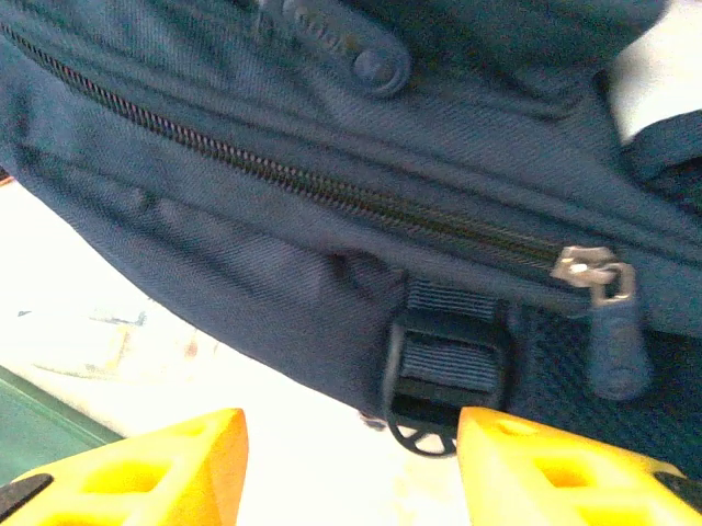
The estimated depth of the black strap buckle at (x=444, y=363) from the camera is 11.6 centimeters.
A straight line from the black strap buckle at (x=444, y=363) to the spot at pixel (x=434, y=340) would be 0.7 centimeters long.
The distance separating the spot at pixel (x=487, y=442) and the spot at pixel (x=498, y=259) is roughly 4.5 centimeters.
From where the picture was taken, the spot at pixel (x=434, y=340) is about 11.8 centimeters away.
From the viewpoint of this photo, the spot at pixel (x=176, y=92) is 9.9 centimeters away.
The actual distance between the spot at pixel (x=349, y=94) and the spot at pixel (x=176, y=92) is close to 4.1 centimeters.
